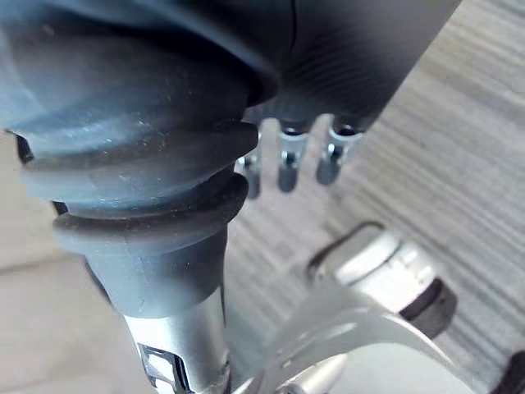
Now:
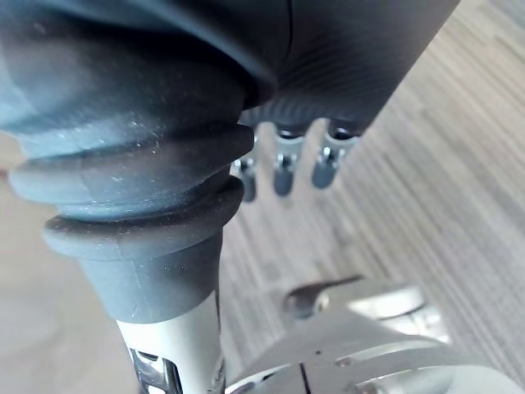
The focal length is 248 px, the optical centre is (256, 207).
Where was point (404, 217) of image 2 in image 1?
[388, 150]
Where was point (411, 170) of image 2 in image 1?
hidden
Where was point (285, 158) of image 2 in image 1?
moved
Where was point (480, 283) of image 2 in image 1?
[484, 185]
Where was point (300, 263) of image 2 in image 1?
[307, 233]
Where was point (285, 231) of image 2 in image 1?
[282, 209]
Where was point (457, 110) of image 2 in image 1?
hidden
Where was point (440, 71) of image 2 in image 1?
out of view
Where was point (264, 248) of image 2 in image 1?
[269, 232]
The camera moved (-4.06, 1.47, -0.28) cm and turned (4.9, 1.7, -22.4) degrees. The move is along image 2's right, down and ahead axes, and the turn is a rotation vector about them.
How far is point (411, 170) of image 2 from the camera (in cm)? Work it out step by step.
Match in image 1: hidden, so can't triangulate
Depth ≈ 55.5 cm
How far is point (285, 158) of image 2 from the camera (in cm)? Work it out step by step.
Match in image 1: it moved, so can't triangulate
Depth ≈ 16.5 cm
